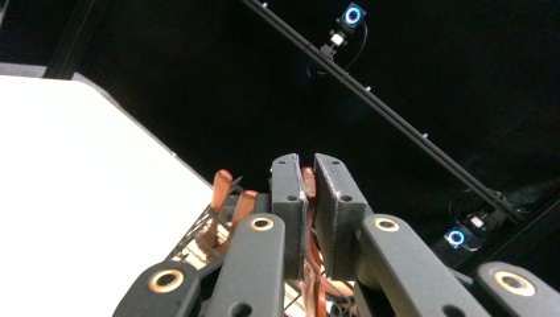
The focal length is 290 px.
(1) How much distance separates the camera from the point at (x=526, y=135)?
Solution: 112 cm, roughly.
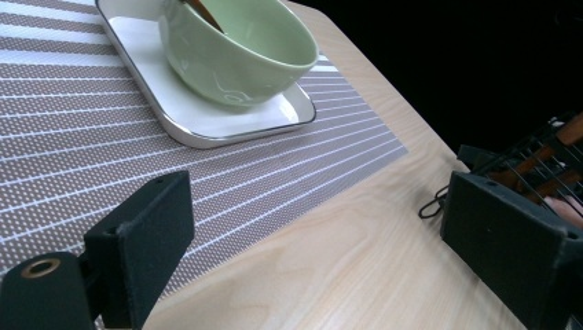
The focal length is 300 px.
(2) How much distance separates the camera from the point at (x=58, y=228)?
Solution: 13 cm, roughly.
